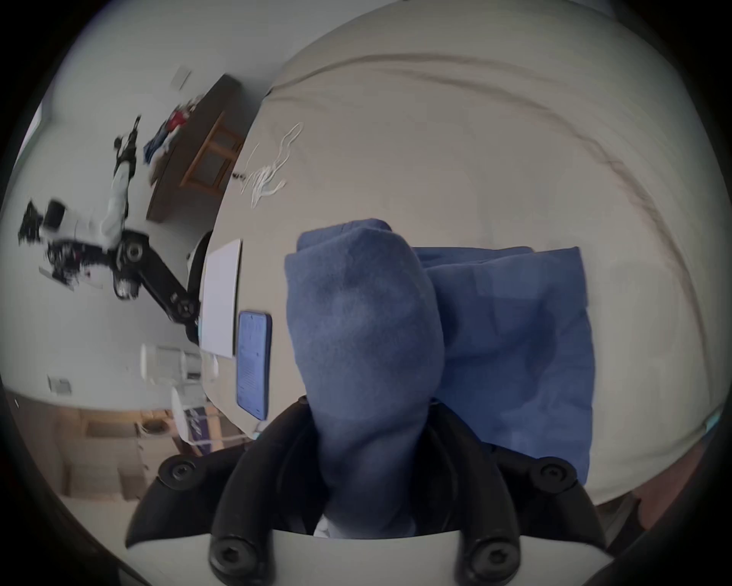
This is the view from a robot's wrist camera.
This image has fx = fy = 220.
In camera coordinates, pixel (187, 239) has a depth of 123.9cm.
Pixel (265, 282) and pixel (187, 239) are 158.7cm apart.
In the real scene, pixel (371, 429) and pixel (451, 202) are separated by 18.2cm, point to point.
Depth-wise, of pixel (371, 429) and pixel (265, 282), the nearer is pixel (371, 429).
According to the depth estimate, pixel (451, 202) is 17.2cm from the camera.
